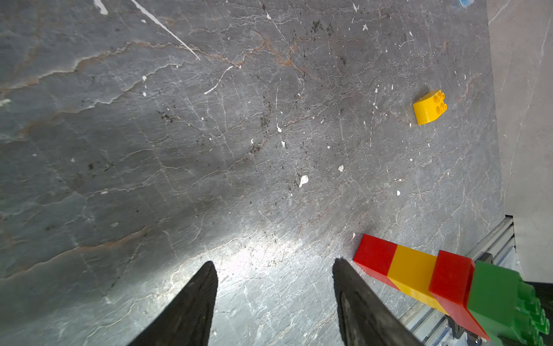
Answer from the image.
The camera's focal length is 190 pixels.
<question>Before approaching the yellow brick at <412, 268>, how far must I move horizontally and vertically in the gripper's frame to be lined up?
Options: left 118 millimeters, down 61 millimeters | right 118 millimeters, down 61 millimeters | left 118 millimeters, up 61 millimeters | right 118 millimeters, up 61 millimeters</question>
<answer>right 118 millimeters, down 61 millimeters</answer>
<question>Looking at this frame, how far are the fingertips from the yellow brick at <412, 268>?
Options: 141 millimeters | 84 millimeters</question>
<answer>141 millimeters</answer>
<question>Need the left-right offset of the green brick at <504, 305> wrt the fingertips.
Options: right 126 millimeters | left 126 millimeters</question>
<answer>right 126 millimeters</answer>
